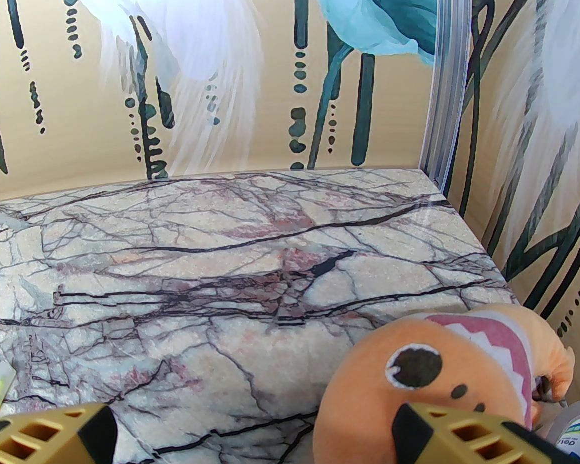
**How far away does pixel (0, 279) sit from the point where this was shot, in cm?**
Approximately 25.0 cm

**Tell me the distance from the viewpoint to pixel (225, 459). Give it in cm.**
Approximately 15.6 cm

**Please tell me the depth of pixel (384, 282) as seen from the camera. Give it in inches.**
Approximately 10.8 in

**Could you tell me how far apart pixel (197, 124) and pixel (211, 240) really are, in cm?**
Approximately 17.9 cm

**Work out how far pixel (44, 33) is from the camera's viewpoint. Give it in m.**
Approximately 0.281 m

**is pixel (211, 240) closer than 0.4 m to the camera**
Yes

